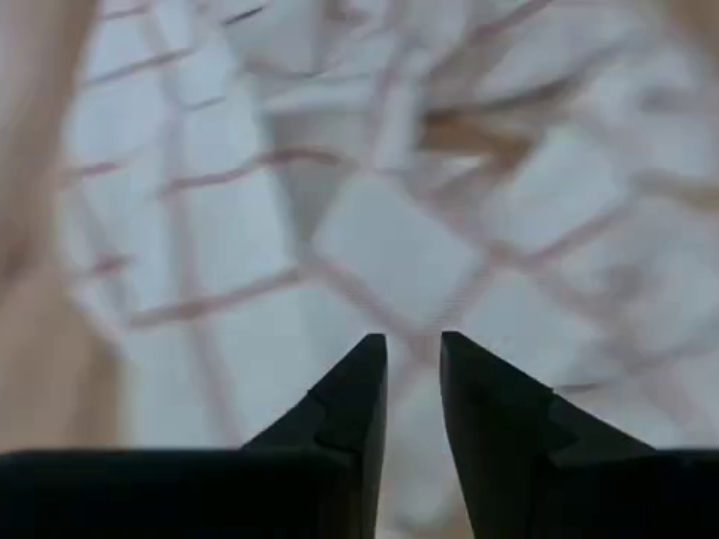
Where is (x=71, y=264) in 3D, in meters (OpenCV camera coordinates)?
(-0.147, -0.003, 0.251)

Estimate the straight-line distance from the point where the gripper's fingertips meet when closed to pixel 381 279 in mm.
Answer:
116

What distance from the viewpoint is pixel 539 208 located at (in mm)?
230

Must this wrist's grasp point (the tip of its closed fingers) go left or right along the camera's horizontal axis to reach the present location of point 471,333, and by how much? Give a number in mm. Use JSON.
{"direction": "right", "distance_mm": 35}

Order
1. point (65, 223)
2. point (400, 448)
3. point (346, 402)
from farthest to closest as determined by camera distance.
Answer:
point (65, 223) > point (400, 448) > point (346, 402)

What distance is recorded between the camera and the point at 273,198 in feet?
0.814

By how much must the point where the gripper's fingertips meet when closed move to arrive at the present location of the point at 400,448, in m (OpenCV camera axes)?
(0.003, 0.052, 0.084)

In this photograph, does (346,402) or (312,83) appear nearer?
(346,402)

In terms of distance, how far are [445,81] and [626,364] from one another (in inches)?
6.78

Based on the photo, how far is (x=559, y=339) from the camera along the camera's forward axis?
205 millimetres

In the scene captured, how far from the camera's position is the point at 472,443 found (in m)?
0.081

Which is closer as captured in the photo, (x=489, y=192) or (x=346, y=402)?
(x=346, y=402)

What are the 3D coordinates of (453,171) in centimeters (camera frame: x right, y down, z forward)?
(4.7, -4.9, 24.3)

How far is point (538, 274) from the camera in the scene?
217 millimetres

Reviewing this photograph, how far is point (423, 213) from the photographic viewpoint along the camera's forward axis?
0.236 m

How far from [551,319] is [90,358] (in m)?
0.210

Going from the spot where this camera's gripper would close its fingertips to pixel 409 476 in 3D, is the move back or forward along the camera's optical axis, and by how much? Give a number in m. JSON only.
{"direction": "forward", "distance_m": 0.080}

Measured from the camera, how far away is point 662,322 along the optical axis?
204 millimetres

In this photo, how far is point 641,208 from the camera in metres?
0.226

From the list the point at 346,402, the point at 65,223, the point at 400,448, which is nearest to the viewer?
the point at 346,402

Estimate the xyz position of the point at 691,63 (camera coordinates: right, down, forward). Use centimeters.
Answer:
(18.3, -11.4, 26.1)

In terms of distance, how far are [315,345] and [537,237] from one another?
0.114 meters

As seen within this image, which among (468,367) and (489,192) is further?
(489,192)

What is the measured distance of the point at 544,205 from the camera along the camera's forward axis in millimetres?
231

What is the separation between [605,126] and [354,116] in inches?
5.19

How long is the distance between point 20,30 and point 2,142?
0.102m

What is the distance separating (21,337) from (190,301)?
8.5cm
